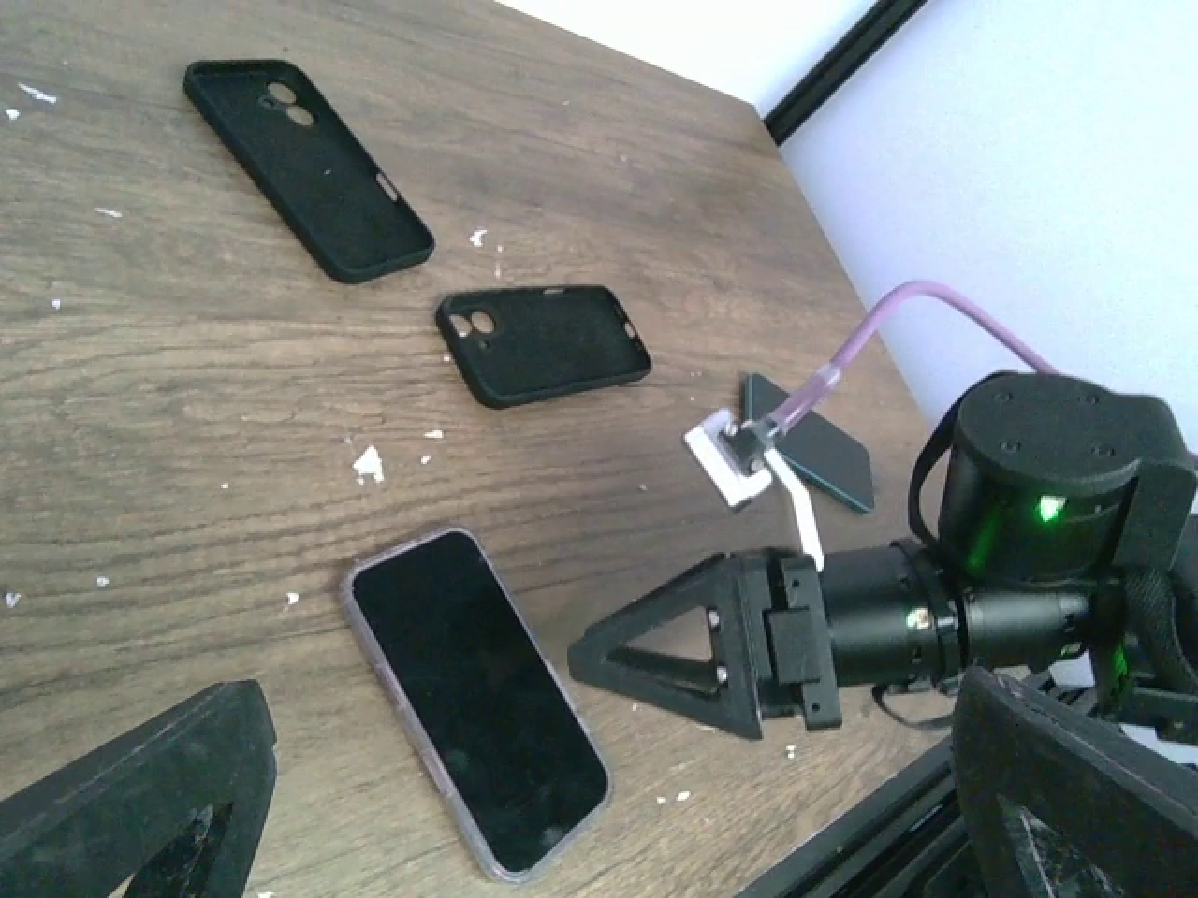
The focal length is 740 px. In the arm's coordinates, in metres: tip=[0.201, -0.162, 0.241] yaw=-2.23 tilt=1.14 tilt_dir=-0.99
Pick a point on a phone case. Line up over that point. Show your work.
Phone case: pixel (281, 130)
Going straight down, the gripper lands at: (228, 869)
Gap right in the picture: about -0.072 m, after correcting for the viewing angle (in raw pixels, the point is right of the landing spot)
Gap up in the picture: about 0.372 m
Picture right, in the arm's axes = (cos(yaw), sin(yaw)) = (cos(-2.23), sin(-2.23)) = (-0.612, -0.790)
Picture up, in the arm's axes = (-sin(yaw), cos(yaw)) = (0.790, -0.612)
Move = gap right * picture right + gap up * picture up = -0.072 * (-0.612, -0.790) + 0.372 * (0.790, -0.612) = (0.338, -0.171) m
Target = tip + move = (0.201, -0.162) + (0.338, -0.171) = (0.539, -0.333) m
Length of the move = sqrt(0.338^2 + (-0.171)^2) = 0.379 m
Lined up before moving (within 0.02 m)? 0.379 >= 0.02, so no
